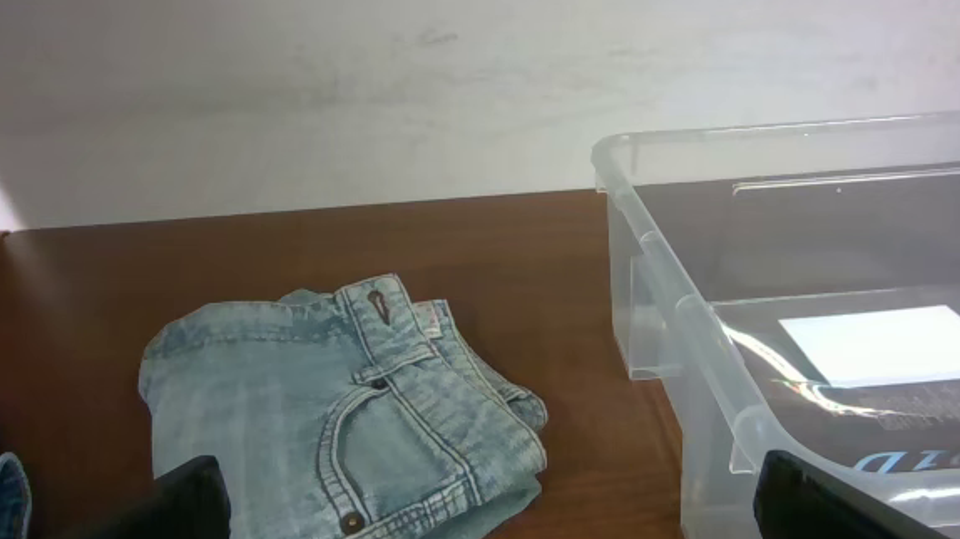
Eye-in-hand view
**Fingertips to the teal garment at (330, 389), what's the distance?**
It measures 24.2 cm.

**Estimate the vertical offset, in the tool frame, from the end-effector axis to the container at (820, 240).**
The up/down move of the end effector in its own frame that lines it up with the container at (820, 240) is 6.3 cm down.

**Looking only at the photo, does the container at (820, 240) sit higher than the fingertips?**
Yes.

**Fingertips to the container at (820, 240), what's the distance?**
It measures 37.2 cm.

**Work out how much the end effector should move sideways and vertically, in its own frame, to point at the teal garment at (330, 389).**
The gripper should go 9.6 cm left and 11.8 cm down.

